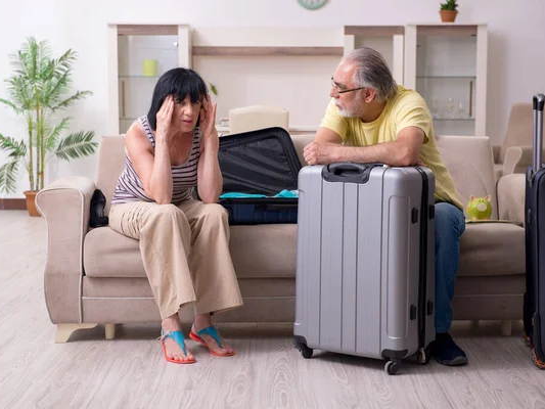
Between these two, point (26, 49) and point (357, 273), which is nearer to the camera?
point (357, 273)

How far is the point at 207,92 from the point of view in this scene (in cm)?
271

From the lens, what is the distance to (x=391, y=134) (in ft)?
8.80

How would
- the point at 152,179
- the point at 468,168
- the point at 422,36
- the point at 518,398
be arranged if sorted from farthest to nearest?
the point at 422,36 > the point at 468,168 > the point at 152,179 > the point at 518,398

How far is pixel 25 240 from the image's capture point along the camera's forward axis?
5.16 metres

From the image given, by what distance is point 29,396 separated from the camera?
2223 mm

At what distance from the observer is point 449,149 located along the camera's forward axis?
3.21 metres

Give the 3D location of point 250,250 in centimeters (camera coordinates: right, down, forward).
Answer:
(-8, 15, 274)

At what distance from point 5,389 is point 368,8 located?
5.03 m

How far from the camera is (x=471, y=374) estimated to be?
2.42 meters

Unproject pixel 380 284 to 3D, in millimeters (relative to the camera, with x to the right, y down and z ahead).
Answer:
(322, 239, 2396)

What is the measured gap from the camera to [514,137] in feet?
19.9

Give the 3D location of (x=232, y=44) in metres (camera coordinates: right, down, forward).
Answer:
(-0.32, -1.28, 6.45)

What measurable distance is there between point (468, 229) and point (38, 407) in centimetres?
148

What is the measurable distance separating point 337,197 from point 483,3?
468 cm

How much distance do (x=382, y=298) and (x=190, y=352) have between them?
68 cm

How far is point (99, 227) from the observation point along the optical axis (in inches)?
109

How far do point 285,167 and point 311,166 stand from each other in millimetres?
603

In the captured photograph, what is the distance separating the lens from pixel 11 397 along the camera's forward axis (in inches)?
87.2

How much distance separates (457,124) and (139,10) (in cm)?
274

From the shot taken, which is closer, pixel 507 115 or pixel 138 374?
pixel 138 374

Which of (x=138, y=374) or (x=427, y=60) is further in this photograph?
(x=427, y=60)

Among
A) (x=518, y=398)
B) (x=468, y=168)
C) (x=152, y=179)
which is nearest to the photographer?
(x=518, y=398)
